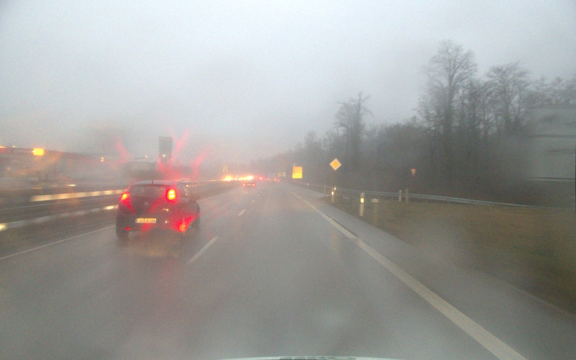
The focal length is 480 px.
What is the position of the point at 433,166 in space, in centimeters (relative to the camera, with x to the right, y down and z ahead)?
(306, -21, 1057)

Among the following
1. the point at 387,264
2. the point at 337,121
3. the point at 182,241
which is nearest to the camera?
the point at 387,264

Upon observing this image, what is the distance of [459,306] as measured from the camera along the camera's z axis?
599 cm

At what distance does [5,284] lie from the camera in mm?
6806

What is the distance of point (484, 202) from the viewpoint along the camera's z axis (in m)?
10.3

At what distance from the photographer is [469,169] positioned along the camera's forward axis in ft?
34.6

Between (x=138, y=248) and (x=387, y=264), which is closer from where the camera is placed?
(x=387, y=264)

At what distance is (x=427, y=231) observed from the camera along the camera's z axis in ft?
50.8

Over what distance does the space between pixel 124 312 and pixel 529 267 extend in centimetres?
680

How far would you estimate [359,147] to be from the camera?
32969mm

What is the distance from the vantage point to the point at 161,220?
10.6 m

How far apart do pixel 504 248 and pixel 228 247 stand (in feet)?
20.2

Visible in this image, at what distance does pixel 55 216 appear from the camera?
14356 mm

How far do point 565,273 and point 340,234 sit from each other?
84.4ft

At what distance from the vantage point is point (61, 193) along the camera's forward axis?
14.4 m

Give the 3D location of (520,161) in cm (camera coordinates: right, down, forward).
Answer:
(476, -32, 1014)

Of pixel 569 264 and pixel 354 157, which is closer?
pixel 569 264

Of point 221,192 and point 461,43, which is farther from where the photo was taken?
point 221,192

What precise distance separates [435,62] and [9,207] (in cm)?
1056

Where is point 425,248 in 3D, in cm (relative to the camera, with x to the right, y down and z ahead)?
(307, 158, 1117)

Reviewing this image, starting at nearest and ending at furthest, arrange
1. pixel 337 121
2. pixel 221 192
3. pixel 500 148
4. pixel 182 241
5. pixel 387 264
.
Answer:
pixel 387 264
pixel 500 148
pixel 182 241
pixel 337 121
pixel 221 192

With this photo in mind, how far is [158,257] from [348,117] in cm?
2391

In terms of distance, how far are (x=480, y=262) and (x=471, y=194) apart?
147 centimetres
